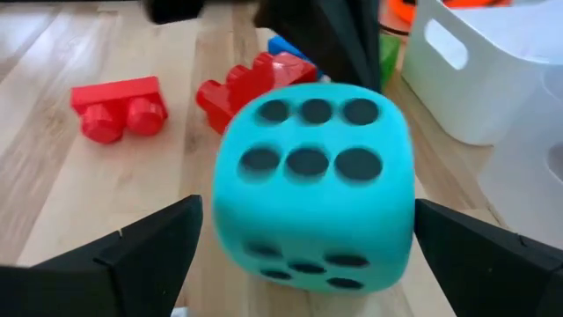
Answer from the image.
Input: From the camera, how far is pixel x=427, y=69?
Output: 0.254 m
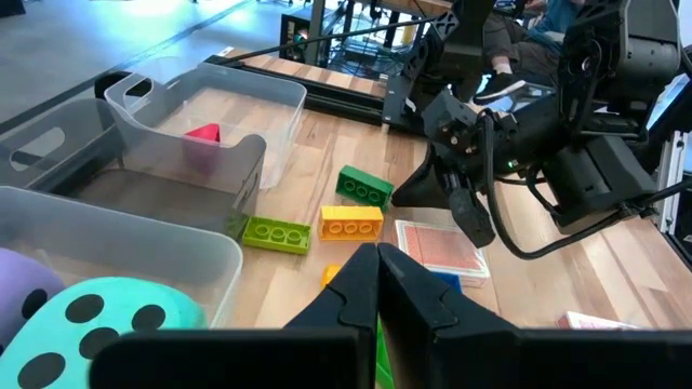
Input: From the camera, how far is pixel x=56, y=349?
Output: 0.169 m
